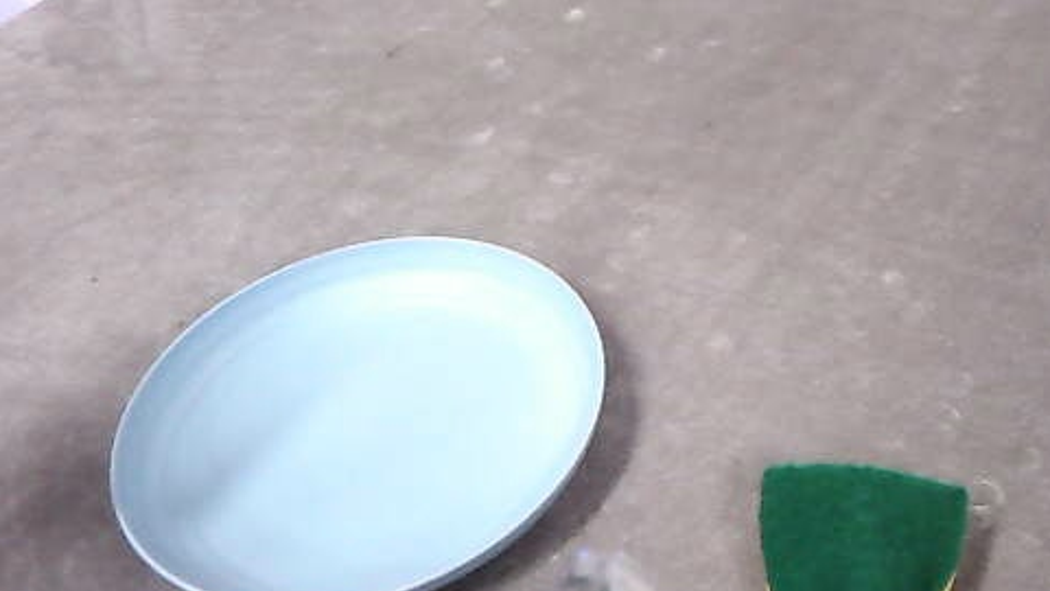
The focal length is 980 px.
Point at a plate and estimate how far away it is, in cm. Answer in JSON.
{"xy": [372, 419], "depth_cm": 41.9}
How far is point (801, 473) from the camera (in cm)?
33.2
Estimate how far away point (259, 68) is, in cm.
65.8
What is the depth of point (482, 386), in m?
0.42
